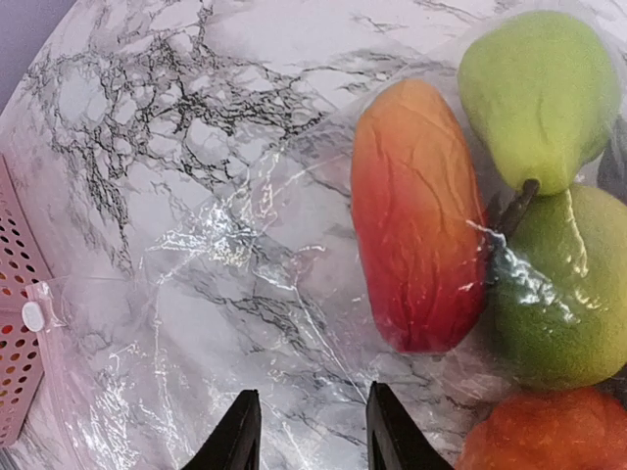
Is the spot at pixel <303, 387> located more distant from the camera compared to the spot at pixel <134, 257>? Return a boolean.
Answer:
false
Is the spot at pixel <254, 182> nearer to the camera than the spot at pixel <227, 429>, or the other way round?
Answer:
the spot at pixel <227, 429>
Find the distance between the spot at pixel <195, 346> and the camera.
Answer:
6.7 in
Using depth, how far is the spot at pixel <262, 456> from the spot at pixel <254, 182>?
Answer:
5.8 in
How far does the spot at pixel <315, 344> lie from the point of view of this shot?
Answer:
6.0 in
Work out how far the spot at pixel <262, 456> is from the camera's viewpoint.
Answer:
5.8 in
